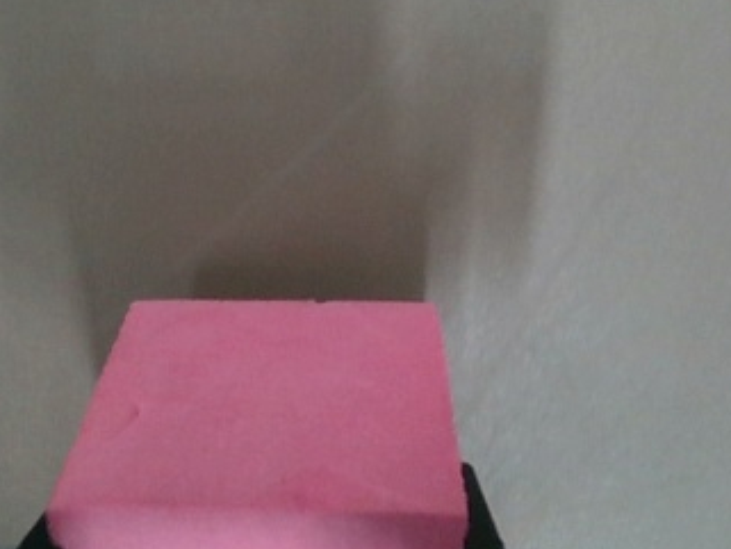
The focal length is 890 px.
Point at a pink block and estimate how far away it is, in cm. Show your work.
Position in the image: (260, 500)
Opposite edges: (51, 520), (465, 520)
Apparent size = 465 - 51 = 414 px
Actual size ≈ 5.7 cm
Distance from the camera = focal length × actual size / apparent size = 890 × 5.7 / 414 = 12.3 cm
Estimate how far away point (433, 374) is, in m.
0.148
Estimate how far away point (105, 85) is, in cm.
17.2
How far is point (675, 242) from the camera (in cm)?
17.8
